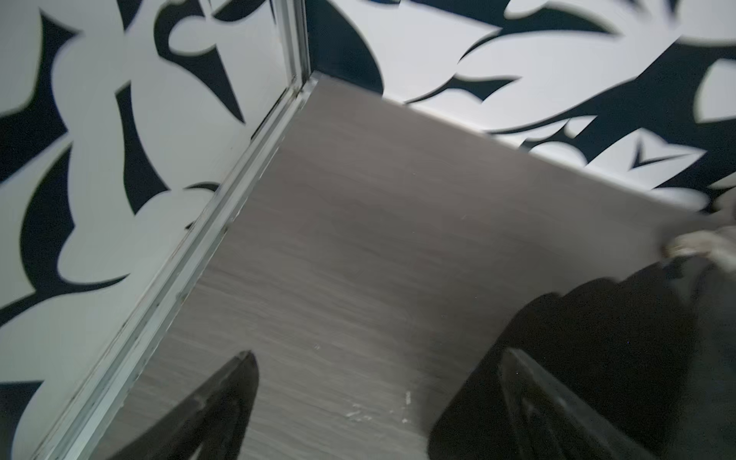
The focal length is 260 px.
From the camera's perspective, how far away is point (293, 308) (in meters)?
0.284

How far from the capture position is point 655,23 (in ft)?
0.996

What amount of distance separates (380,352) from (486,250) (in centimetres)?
19.4

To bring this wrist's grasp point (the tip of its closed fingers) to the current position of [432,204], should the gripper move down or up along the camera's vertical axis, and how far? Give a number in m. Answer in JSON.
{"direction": "up", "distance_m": 0.074}

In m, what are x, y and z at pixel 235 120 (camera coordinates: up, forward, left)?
(0.135, 0.365, 0.198)

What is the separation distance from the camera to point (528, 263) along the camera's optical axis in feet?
1.183

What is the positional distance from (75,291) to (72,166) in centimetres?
10.9

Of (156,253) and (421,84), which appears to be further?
(421,84)

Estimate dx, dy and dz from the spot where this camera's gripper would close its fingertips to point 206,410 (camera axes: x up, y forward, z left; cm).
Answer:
(0.0, -2.2, 4.9)

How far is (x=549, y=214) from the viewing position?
0.412m

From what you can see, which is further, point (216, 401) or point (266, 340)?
point (266, 340)

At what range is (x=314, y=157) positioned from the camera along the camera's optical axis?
38.7 centimetres

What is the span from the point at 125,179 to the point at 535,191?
21.30 inches

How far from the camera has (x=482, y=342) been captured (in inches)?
11.77

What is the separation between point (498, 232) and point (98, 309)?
47.5 centimetres

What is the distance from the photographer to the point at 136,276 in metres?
0.279

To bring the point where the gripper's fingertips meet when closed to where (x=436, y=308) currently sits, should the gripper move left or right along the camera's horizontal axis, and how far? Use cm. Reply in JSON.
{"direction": "right", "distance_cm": 7.4}

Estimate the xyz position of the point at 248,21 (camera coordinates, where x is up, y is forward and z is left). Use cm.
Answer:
(24.9, 34.2, 16.8)

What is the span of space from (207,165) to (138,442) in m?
0.344

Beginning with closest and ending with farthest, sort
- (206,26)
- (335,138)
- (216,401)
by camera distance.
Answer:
(216,401) → (206,26) → (335,138)

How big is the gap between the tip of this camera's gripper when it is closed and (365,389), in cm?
19.7

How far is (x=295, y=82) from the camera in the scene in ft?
1.477

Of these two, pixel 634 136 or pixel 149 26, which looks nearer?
pixel 149 26

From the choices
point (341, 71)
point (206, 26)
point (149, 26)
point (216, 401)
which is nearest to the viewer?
point (216, 401)

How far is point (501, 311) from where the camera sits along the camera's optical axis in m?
0.321

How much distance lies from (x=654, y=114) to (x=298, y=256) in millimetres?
544

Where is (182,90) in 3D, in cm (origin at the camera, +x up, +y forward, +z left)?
(13.3, 28.0, 21.0)
